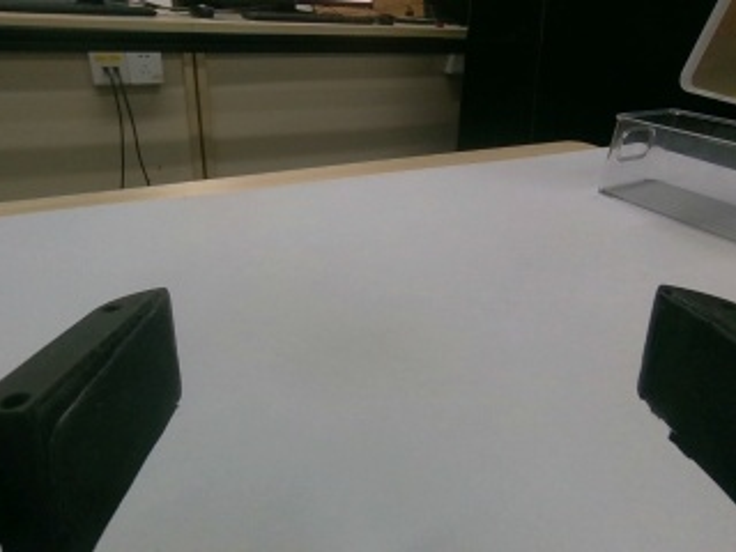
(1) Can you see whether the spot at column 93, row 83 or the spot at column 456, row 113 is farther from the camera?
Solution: The spot at column 456, row 113 sits farther back.
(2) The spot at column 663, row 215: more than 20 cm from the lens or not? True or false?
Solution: true
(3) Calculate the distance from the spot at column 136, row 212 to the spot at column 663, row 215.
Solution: roughly 43.8 cm
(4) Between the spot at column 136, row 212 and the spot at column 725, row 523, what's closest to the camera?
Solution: That's the spot at column 725, row 523.
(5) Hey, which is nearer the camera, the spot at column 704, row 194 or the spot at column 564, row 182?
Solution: The nearer one is the spot at column 704, row 194.
